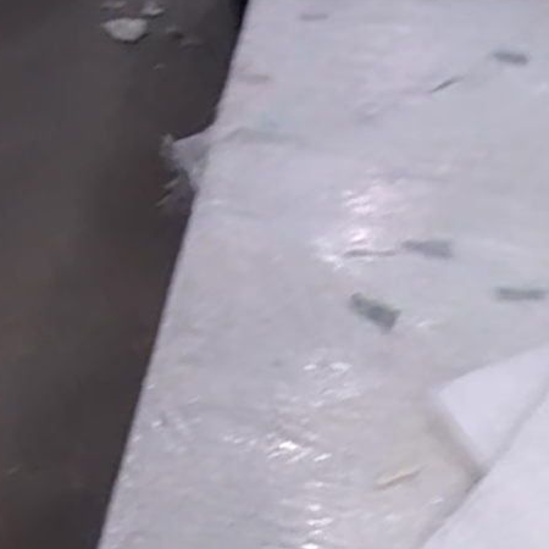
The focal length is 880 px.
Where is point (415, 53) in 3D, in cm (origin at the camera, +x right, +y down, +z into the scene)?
(18.5, -29.5, 118.9)

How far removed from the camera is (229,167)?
3.496 ft

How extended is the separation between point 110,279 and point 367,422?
96.4 centimetres

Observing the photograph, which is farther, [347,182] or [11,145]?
[11,145]

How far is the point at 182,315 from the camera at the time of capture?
91.9 cm

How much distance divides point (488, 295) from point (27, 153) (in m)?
1.343

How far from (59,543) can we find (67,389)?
0.288m

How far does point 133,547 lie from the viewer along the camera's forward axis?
0.760 meters

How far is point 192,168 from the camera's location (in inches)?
42.14

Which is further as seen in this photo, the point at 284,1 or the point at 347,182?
the point at 284,1

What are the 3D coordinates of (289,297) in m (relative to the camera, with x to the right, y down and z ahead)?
(0.014, 0.023, 0.933)

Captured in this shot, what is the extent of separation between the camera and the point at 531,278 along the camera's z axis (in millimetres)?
945

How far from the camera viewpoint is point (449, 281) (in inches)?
37.04

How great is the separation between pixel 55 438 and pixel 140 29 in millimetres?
1224

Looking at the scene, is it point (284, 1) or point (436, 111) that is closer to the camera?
point (436, 111)

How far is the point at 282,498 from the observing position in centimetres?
79.5

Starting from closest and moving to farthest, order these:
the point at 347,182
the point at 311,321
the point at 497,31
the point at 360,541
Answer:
the point at 360,541 < the point at 311,321 < the point at 347,182 < the point at 497,31

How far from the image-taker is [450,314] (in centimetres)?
90.5

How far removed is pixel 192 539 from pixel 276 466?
0.330 ft

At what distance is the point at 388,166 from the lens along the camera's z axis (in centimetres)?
105.0

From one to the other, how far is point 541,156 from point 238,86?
0.378 m

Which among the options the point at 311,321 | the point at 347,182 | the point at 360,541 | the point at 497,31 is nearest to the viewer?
the point at 360,541

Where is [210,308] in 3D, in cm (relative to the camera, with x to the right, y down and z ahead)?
(-6.8, 3.5, 92.2)
